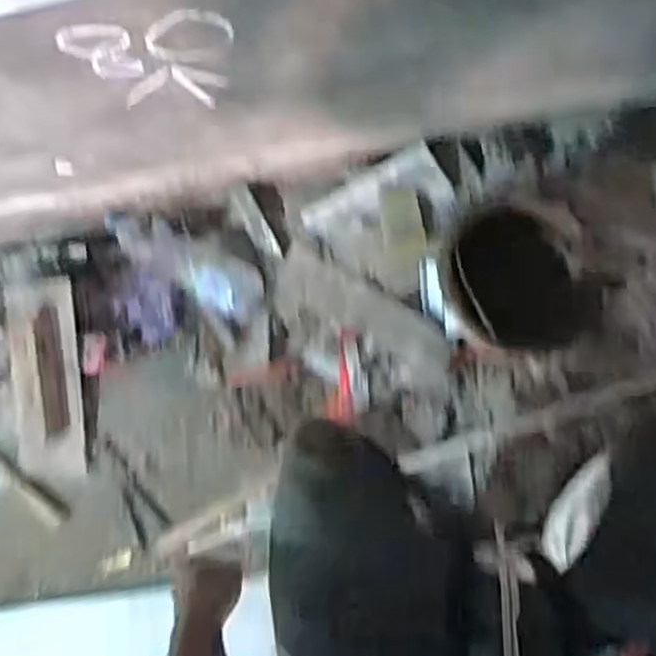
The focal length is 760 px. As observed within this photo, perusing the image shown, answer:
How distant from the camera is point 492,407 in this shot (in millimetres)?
1318

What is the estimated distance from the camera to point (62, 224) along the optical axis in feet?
5.02

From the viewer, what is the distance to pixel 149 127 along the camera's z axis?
0.95m

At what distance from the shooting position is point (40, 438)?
4.651 feet

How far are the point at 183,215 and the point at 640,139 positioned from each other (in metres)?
0.82

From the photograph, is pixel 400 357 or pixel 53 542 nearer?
pixel 400 357

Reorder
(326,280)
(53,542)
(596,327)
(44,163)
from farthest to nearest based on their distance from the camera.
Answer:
(53,542) → (326,280) → (596,327) → (44,163)

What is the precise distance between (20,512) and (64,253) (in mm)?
512

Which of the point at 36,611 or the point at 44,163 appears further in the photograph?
the point at 36,611

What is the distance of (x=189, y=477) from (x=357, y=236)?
543mm

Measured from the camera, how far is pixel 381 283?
4.354ft

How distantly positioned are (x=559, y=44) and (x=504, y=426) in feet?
2.12

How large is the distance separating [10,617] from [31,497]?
0.821 feet

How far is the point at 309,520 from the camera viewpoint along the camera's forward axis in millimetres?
814

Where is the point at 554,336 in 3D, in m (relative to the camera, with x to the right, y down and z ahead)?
(0.378, 0.014, 1.256)

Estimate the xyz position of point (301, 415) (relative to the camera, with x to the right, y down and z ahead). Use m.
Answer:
(-0.048, 0.158, 1.385)

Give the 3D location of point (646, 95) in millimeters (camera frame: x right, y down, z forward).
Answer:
(514, -375, 1203)

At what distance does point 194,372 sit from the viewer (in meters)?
1.44

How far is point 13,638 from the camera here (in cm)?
153.7

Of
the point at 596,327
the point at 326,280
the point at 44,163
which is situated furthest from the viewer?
the point at 326,280

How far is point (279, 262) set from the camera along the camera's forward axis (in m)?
1.40

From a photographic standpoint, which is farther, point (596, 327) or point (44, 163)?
point (596, 327)

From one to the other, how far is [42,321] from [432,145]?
77.7 cm
